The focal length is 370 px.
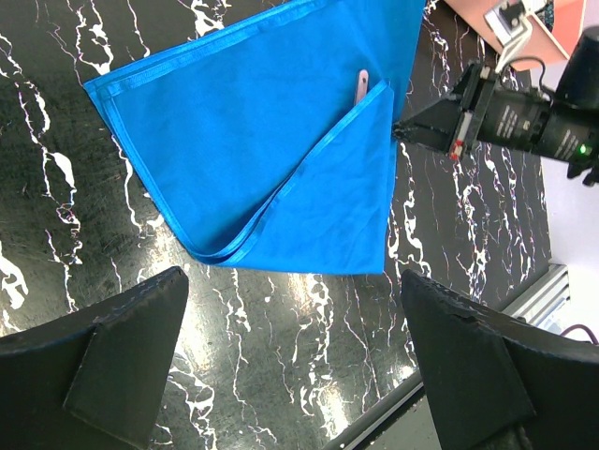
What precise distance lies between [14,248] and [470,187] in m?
0.566

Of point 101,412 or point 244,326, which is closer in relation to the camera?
point 101,412

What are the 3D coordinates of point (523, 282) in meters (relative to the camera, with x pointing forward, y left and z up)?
(0.678, -0.418, -0.101)

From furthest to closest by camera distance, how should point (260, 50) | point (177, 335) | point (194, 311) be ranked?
point (260, 50) → point (194, 311) → point (177, 335)

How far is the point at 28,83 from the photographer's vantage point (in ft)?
0.843

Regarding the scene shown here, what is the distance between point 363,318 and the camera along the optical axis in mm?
448

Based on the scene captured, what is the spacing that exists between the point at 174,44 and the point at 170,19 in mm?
21

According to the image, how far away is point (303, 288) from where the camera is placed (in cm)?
39.6

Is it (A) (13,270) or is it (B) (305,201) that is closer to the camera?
(A) (13,270)

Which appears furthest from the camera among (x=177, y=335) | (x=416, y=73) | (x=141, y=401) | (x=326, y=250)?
(x=416, y=73)

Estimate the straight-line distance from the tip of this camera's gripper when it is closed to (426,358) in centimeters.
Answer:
5.7

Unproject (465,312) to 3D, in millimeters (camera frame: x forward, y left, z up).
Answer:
(98, -45, -23)

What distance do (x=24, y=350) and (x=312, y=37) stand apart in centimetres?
40.2

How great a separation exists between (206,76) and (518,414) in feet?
1.092

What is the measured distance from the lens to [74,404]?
0.072 m

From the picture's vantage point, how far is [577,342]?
0.079m

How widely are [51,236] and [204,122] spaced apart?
6.02 inches

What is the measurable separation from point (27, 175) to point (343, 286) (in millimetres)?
317

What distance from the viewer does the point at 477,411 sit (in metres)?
0.088

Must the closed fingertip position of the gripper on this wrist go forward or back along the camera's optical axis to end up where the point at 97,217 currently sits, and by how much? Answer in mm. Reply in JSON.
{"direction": "forward", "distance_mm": 135}

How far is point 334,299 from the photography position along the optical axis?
1.383 feet

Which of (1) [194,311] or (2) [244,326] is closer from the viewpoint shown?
(1) [194,311]

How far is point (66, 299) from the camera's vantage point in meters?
0.274

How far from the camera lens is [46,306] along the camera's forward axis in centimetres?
26.7

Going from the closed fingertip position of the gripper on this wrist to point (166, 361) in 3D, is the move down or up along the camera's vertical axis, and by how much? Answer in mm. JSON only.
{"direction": "down", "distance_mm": 26}

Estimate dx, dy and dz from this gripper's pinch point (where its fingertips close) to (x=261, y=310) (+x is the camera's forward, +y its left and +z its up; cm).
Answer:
(21.9, 3.8, -6.3)

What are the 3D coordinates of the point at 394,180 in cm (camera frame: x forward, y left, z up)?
(46.7, -12.0, 6.1)
